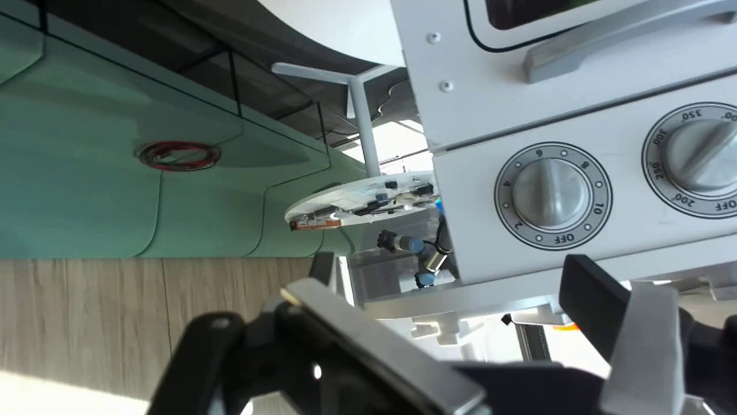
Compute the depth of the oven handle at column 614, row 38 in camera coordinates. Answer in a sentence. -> Seen from the camera, the oven handle at column 614, row 38 lies at a depth of 22.5 cm.
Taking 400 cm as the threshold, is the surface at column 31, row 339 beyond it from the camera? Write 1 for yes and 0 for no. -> 0
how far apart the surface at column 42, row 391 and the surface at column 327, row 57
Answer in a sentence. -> The surface at column 42, row 391 and the surface at column 327, row 57 are 183.3 cm apart.
